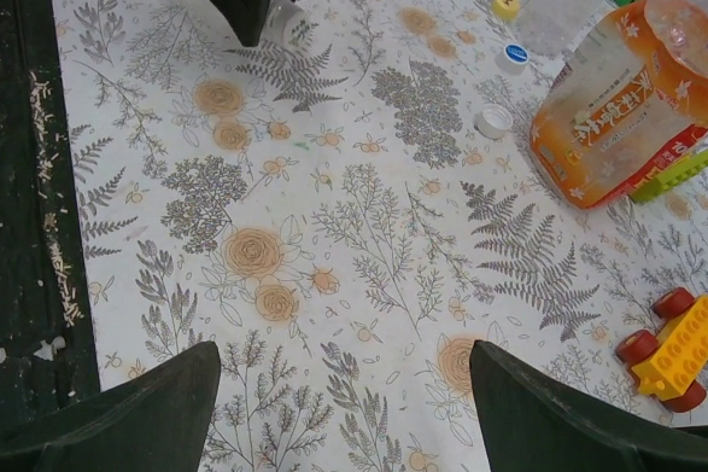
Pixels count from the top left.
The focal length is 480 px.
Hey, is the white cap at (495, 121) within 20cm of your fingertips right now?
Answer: No
